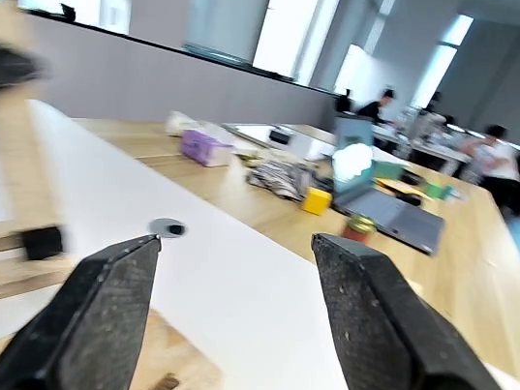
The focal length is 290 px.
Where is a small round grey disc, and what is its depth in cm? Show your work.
Pixel: (166, 227)
Endpoints: (148, 227), (185, 227)
Span in pixels = 185 - 148 = 37 px
Real span ≈ 6.1 cm
Distance from the camera = focal length * real span / span in pixels = 290 * 6.1 / 37 = 47.8 cm
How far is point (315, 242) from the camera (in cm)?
10.1
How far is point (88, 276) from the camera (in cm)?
6.5
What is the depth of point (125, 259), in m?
0.074
